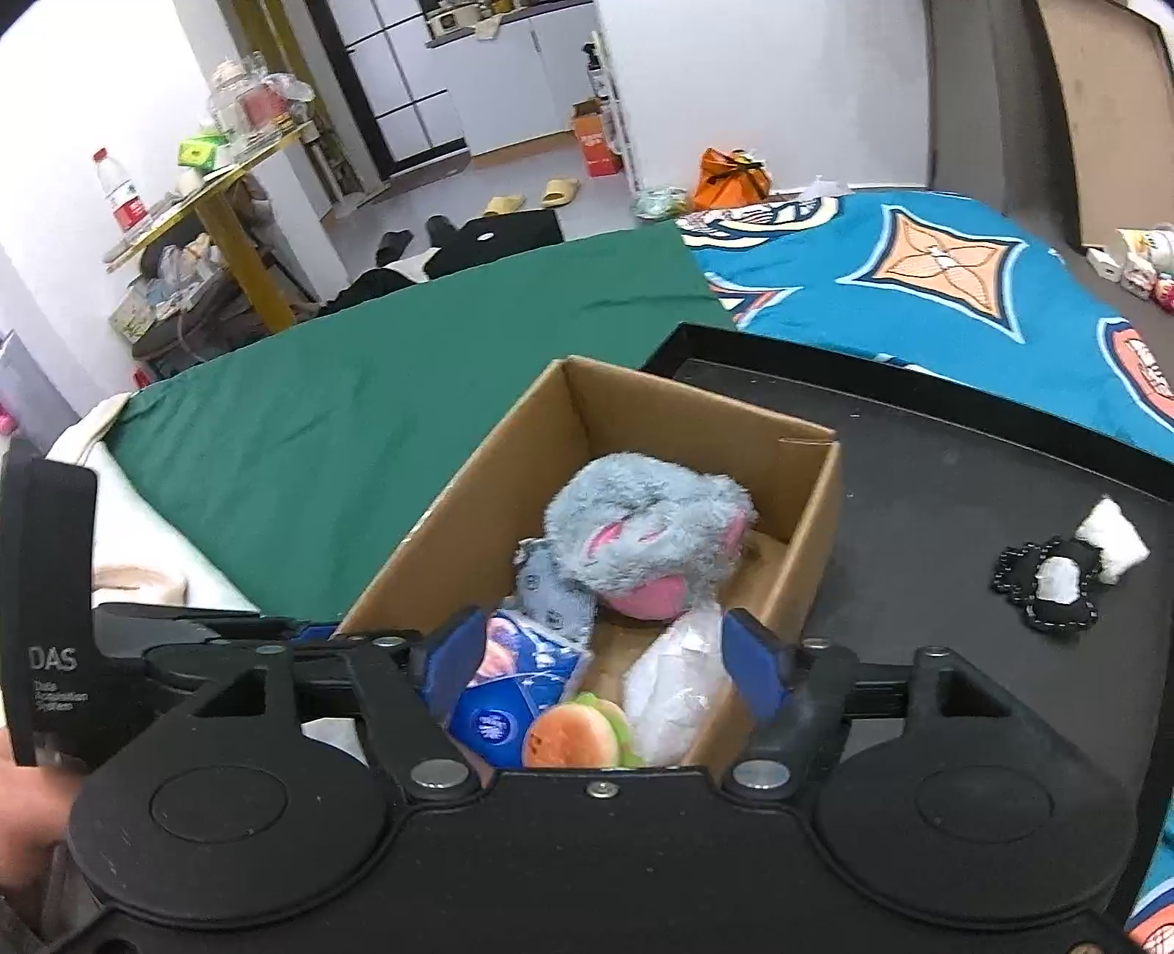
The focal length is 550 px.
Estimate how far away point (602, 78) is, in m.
1.350
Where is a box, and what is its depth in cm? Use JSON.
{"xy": [601, 160], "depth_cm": 184.1}
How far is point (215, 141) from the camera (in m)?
0.716
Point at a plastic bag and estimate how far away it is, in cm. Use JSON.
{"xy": [674, 684], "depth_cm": 21.9}
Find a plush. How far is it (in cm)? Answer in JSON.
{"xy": [646, 531], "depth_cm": 23.9}
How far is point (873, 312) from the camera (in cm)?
41.5
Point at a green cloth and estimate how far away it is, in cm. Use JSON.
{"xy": [299, 452], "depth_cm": 49.4}
